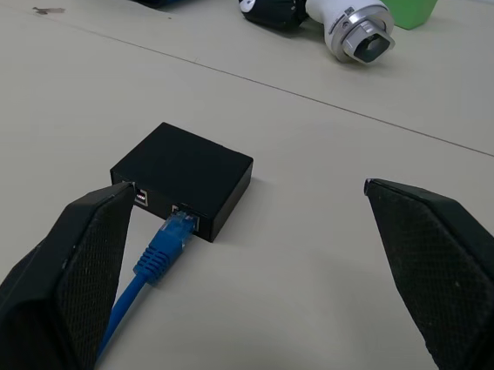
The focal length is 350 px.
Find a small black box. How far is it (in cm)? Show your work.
Location: (179, 170)
Opposite edges: (131, 151), (236, 202)
Size in the image = sqrt((236 - 131)^2 + (202 - 151)^2) = 117 px
Actual size: about 5.9 cm
Depth = focal length * actual size / size in the image = 350 * 5.9 / 117 = 17.6 cm
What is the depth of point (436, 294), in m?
0.070
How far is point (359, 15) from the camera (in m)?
0.282
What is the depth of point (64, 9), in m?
0.340
